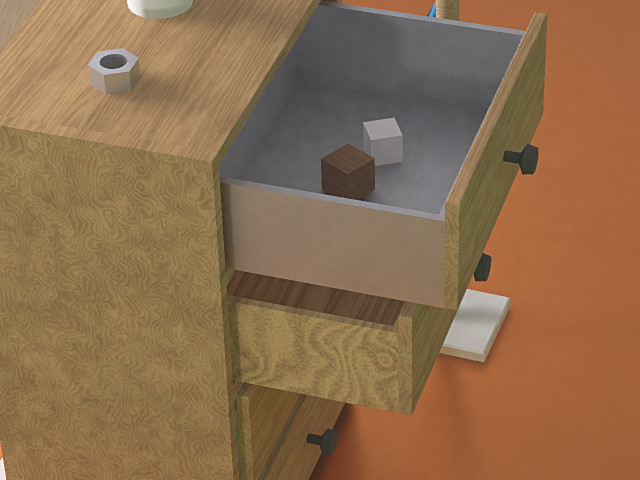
Input: How far from the surface at [311, 402] is the cube seen at [348, 173] in metres? Round it.
Output: 0.3
Input: depth from camera for the cube seen at [348, 173]
Give it in metres. Round it.
Output: 2.0
Input: Distance, the nut seen at [114, 71] to the surface at [583, 145] in metres? Round it.
Output: 1.0
Input: The nut seen at [114, 71] — depth in metres? Round it.
Output: 1.9
Input: In this picture, how far from the camera is the block seen at [383, 141] in metres? Round it.
Output: 2.0
Input: What is the distance between the camera and the surface at [555, 467] in metres? Round it.
Output: 2.3
Input: please estimate depth for the surface at [21, 13]
Give it in metres. Round it.
Output: 4.7
